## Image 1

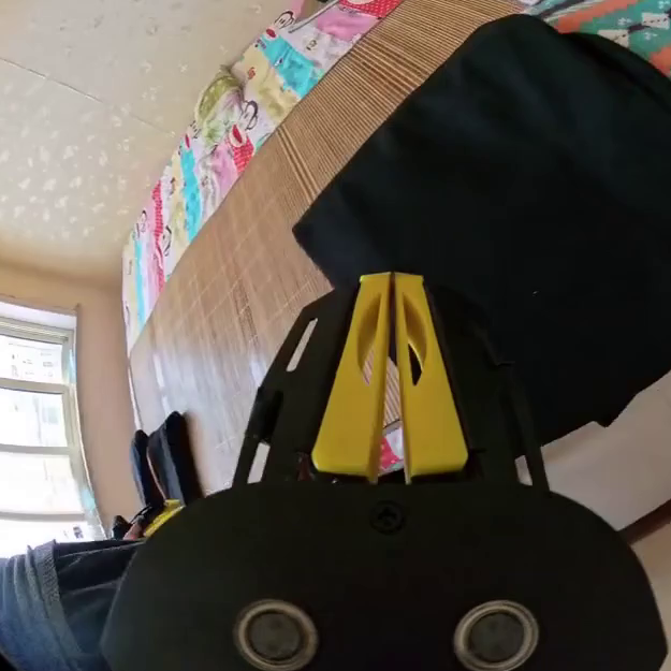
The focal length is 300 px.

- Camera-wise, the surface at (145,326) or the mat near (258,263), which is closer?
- The mat near (258,263).
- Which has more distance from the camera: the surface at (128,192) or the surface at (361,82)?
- The surface at (128,192).
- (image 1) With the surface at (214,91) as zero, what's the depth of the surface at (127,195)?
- 456mm.
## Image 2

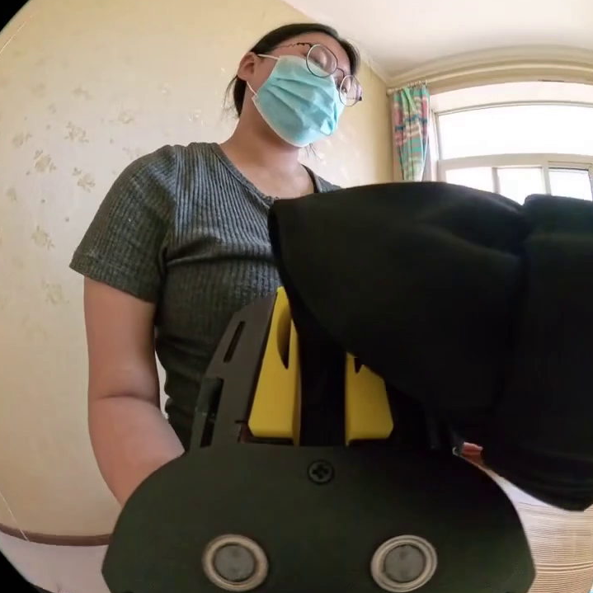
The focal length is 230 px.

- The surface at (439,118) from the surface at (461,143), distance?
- 379mm.
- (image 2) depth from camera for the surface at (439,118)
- 1489mm.
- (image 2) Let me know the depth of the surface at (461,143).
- 1386mm.
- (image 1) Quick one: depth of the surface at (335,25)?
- 547mm.
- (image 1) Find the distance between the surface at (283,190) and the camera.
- 618mm.
